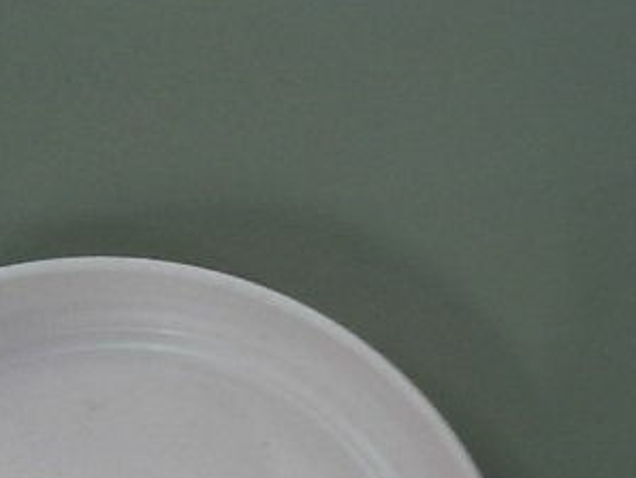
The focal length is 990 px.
The surface at 11,400 is how far from the surface at 52,94? In centimeters, please.
Best guess: 7.7 centimetres.
The surface at 54,62 is how far from the surface at 293,33? In centimeters, please.
Best guess: 6.0 centimetres.
The surface at 528,67 is how far from the surface at 568,297? In centimeters, please.
Best guess: 6.2 centimetres.
Find out if the surface at 528,67 is farther than 10 centimetres from the camera
Yes or no?
yes
Would the surface at 54,62 be more than 13 centimetres from the camera in this shot? Yes or no?
yes
